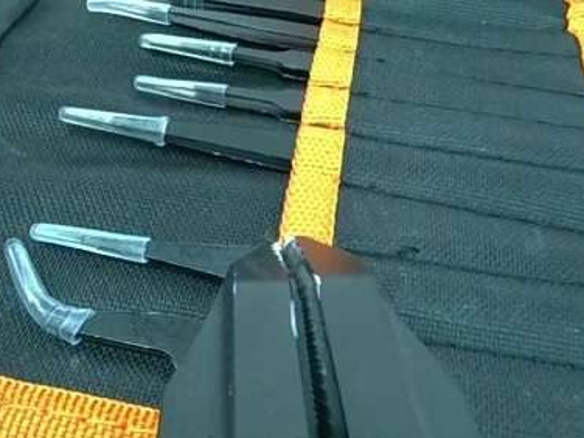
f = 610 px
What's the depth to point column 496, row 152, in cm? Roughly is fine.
13
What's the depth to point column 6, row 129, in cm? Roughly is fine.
14
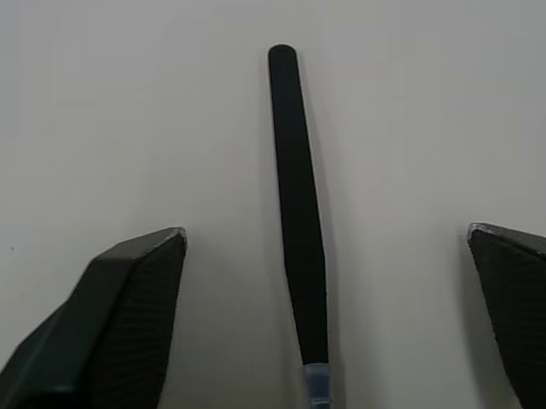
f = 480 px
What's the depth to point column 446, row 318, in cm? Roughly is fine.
10
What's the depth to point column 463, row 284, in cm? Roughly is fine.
10
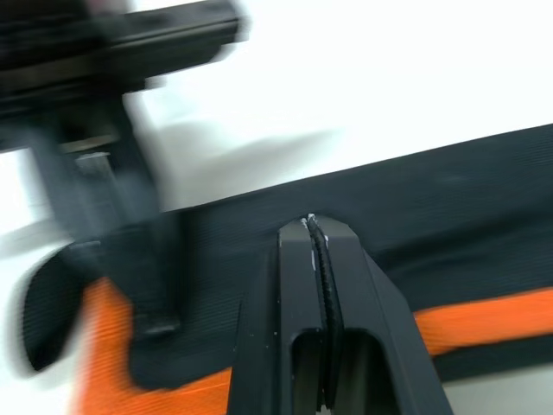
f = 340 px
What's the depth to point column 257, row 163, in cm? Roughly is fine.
14
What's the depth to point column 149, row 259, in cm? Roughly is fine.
9
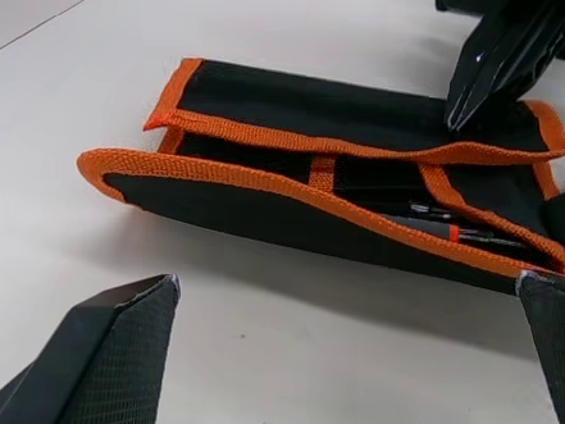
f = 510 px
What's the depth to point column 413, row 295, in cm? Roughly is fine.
17
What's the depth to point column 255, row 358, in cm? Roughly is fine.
15
